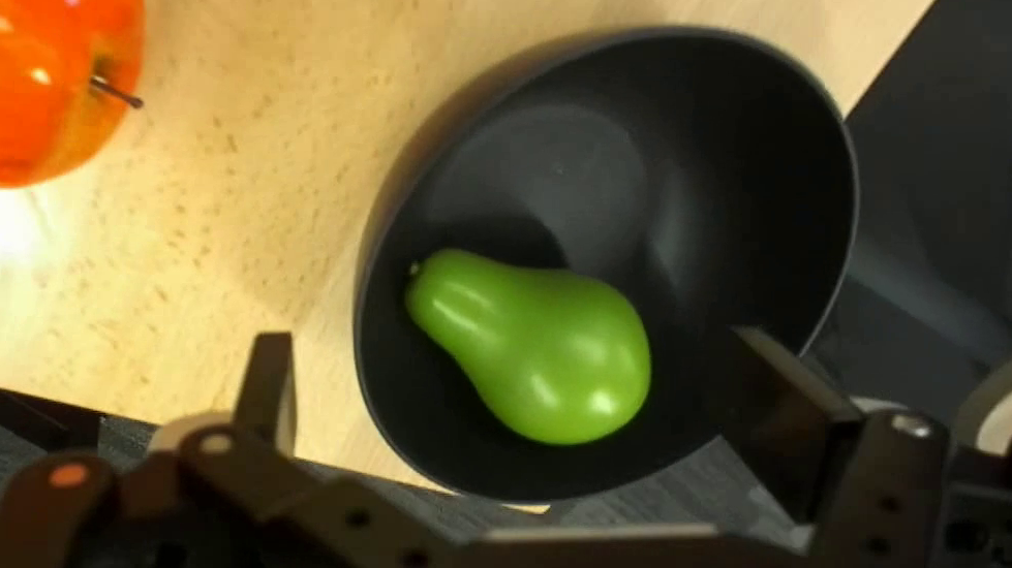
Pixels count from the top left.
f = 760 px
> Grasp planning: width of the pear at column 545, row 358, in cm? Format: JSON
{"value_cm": 8}
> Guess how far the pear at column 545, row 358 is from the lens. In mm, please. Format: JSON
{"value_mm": 261}
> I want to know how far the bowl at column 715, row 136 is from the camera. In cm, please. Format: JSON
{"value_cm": 27}
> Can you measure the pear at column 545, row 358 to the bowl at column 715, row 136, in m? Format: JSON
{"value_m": 0.10}
